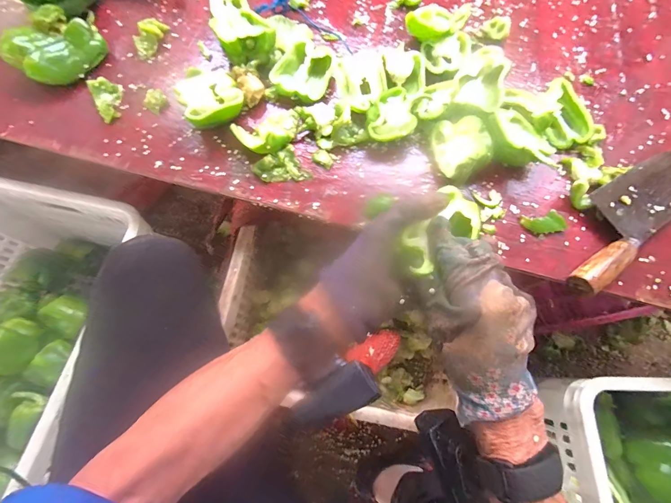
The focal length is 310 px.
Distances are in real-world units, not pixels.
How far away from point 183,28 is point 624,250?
72.6 cm

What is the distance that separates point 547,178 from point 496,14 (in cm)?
31.9

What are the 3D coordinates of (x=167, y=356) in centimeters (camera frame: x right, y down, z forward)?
(-20.2, 12.6, 37.2)

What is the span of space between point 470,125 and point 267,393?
395 mm

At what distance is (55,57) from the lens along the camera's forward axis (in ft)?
1.51

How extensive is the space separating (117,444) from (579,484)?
515 mm

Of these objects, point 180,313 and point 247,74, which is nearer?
point 180,313

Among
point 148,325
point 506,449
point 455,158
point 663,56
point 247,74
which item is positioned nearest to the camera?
point 506,449

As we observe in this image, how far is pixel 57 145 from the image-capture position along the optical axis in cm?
44.5

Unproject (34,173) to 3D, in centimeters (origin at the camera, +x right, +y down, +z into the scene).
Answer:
(-83.8, -21.7, 85.9)

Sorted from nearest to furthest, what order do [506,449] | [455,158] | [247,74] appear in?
[506,449], [455,158], [247,74]

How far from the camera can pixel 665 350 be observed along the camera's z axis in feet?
2.16

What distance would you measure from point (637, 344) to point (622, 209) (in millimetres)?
479

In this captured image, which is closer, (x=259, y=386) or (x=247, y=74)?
(x=259, y=386)

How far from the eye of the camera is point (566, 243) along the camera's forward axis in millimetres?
387

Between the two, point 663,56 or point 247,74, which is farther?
point 663,56

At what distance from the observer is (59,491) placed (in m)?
0.18

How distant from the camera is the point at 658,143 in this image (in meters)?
0.43

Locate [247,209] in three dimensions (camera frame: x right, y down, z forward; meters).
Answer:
(-0.140, -0.067, 0.492)

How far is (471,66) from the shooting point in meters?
0.46

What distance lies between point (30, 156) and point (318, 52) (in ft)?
2.86

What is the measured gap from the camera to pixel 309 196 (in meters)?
0.42

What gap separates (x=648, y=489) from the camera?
0.44 meters
